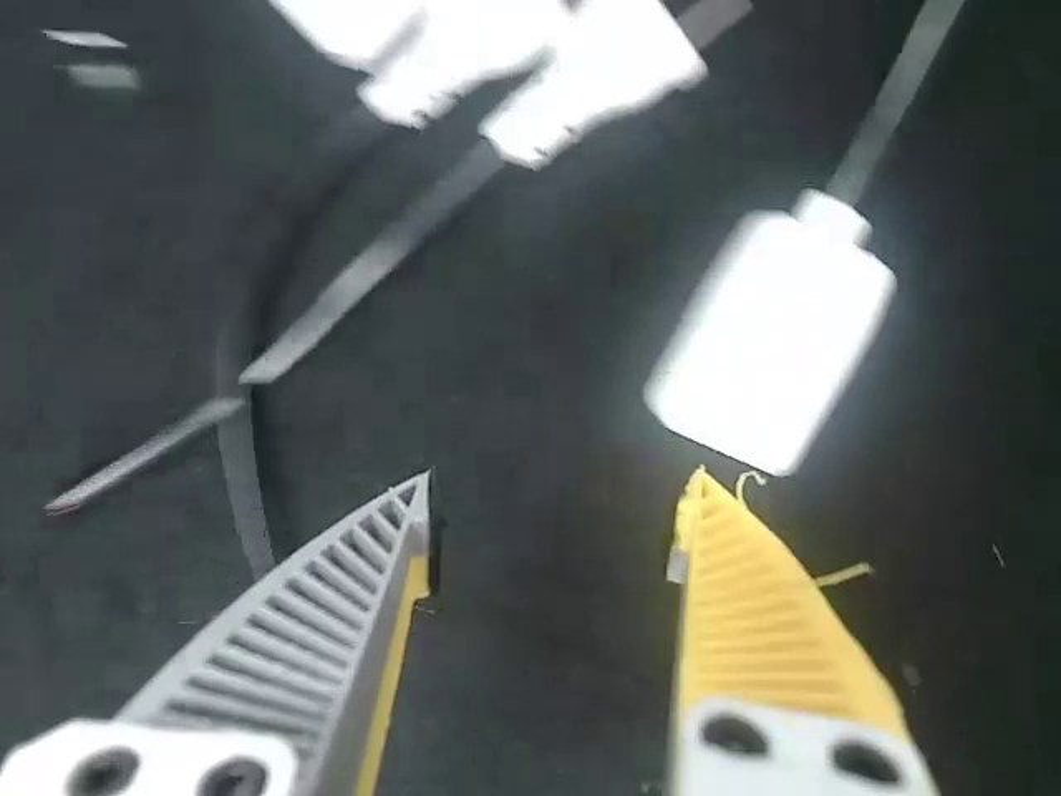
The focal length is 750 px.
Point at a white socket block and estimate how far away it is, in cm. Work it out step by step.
Location: (771, 340)
Opposite edges: (707, 446), (847, 207)
Span in pixels = √((847 - 707)² + (446 - 207)²) = 277 px
Actual span ≈ 5.2 cm
Depth = focal length × actual span / span in pixels = 750 × 5.2 / 277 = 14.1 cm
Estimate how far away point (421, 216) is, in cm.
15.6
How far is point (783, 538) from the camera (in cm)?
17.8
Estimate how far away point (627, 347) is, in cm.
16.4
